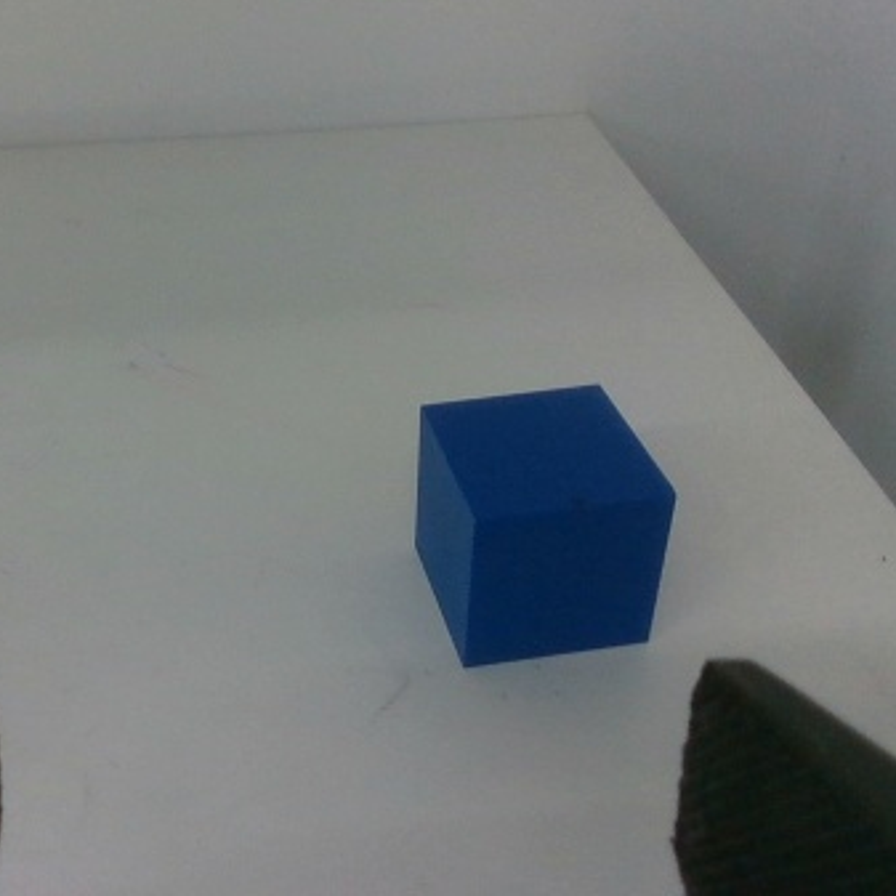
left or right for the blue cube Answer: Right
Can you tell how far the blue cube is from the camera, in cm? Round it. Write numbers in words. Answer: Twenty-nine centimetres
